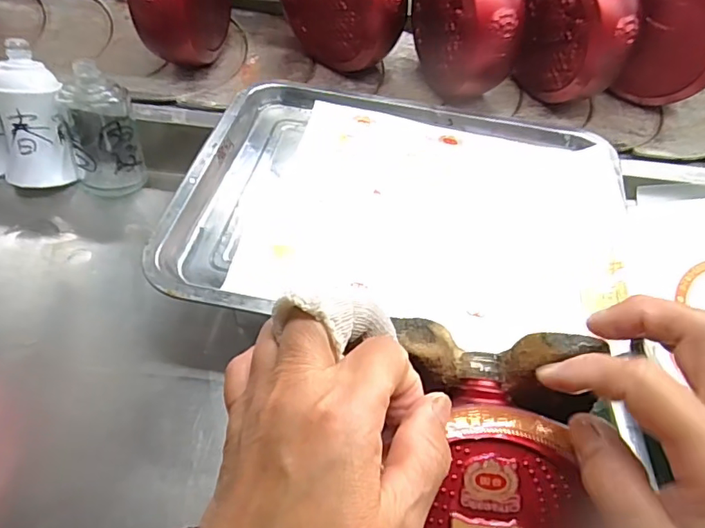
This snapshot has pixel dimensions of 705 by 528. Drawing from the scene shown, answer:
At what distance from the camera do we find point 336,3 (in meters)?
0.499

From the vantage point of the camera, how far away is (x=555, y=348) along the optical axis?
0.244m

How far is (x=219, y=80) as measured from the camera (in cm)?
55.6

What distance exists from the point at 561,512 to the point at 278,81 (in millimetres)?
429

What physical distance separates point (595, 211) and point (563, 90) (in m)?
0.173

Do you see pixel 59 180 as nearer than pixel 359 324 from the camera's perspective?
No

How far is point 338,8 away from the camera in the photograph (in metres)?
0.501

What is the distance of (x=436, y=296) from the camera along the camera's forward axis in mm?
368

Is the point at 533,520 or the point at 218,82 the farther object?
the point at 218,82

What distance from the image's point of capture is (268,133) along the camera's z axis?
468 millimetres

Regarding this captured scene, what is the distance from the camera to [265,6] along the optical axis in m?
0.614

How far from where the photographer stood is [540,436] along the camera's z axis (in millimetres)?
221

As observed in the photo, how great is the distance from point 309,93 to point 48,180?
249 millimetres

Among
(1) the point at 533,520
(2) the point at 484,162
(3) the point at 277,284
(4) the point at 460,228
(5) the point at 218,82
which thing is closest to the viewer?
(1) the point at 533,520

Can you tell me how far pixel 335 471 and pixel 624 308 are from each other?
0.448 feet

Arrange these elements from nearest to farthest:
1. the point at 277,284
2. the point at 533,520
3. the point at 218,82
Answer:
the point at 533,520 → the point at 277,284 → the point at 218,82

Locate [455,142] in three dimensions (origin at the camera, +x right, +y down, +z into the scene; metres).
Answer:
(0.096, -0.112, 0.472)

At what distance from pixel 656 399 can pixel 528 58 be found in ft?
1.493

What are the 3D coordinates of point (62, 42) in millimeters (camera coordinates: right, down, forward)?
(-321, -247, 593)

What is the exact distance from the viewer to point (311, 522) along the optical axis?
0.532 feet

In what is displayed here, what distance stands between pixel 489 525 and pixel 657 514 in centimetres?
6.3

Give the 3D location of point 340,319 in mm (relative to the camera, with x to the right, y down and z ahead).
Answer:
(-5, 22, 207)
